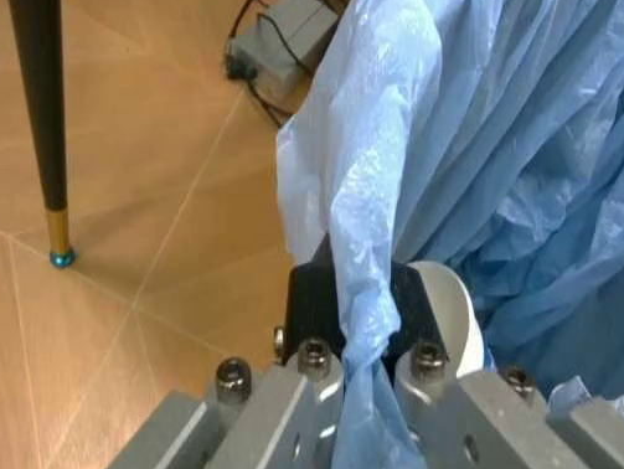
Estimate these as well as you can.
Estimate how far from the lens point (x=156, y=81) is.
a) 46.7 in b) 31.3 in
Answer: b
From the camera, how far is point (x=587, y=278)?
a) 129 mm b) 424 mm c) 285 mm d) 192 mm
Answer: d
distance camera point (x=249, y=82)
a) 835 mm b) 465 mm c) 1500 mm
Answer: a
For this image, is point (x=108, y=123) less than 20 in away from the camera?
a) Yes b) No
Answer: b
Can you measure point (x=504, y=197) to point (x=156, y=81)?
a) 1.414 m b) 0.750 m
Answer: b
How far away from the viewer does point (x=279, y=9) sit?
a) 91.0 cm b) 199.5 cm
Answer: a
